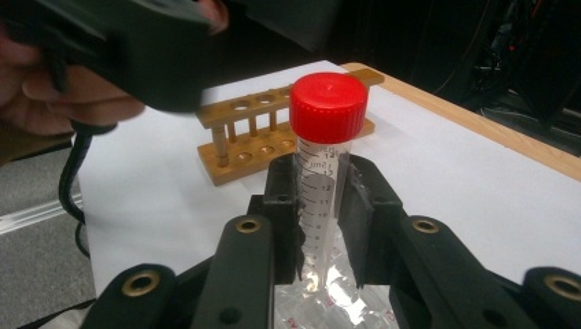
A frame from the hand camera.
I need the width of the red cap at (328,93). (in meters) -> 0.017 m wide.
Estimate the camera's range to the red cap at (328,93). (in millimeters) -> 68 mm or so.
